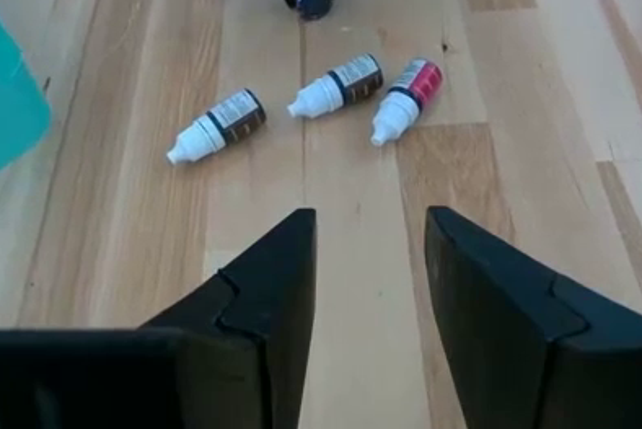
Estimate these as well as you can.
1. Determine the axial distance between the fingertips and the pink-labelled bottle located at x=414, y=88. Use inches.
5.6
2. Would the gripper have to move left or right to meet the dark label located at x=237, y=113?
left
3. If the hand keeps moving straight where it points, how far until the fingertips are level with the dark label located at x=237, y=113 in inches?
5.4
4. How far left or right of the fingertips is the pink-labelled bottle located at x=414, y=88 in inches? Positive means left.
-1.2
